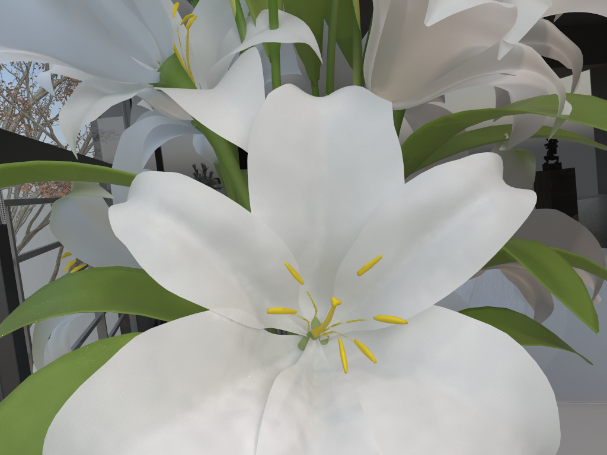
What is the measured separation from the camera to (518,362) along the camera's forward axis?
0.70 ft

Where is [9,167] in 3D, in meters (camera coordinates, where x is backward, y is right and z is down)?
(-0.27, -0.15, -0.03)

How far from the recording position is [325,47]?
47 centimetres

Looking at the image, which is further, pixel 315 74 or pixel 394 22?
pixel 315 74

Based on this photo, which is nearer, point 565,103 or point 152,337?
point 152,337

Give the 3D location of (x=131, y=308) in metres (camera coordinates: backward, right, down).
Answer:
(-0.29, -0.10, 0.05)

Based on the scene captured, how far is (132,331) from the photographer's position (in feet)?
13.5

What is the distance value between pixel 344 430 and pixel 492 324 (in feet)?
0.65

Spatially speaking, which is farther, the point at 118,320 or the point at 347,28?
the point at 118,320

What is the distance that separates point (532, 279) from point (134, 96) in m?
0.42

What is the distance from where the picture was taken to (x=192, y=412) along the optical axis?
0.67 feet

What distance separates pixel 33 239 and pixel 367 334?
1.77 meters

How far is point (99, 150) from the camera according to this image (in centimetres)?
411

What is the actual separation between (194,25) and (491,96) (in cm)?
401

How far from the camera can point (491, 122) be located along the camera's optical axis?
400 cm

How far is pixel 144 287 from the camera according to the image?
1.04 feet

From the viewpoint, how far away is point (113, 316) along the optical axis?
2525mm

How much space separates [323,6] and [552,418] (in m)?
0.30

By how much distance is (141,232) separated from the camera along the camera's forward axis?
213 mm

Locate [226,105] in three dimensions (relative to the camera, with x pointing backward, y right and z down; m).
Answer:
(-0.27, -0.04, -0.06)

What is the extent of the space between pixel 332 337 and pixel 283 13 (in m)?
0.19

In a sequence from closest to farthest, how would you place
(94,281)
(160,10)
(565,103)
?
(565,103)
(160,10)
(94,281)

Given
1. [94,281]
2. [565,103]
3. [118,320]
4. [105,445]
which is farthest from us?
[118,320]
